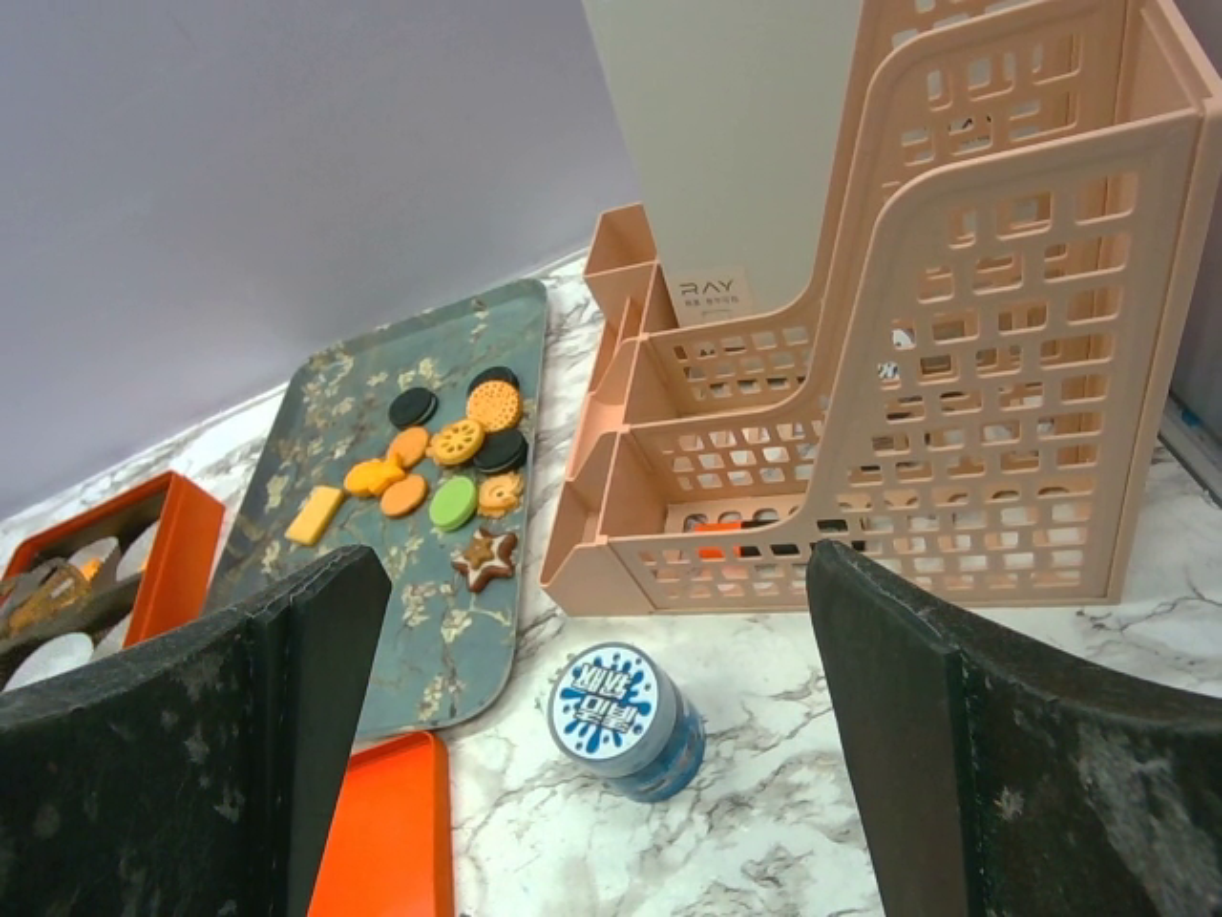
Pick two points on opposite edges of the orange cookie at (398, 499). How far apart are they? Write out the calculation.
Real size: about 4.4 cm
Opposite edges: (382, 509), (427, 484)
Size in the image = sqrt((427 - 382)^2 + (509 - 484)^2) = 51 px
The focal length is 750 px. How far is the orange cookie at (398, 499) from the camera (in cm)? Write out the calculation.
Depth = focal length * real size / size in the image = 750 * 4.4 / 51 = 64.7 cm
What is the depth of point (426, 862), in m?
0.434
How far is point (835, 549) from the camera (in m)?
0.134
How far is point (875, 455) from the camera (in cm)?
31.3
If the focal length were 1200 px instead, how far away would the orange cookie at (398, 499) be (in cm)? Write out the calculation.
Depth = focal length * real size / size in the image = 1200 * 4.4 / 51 = 103.5 cm
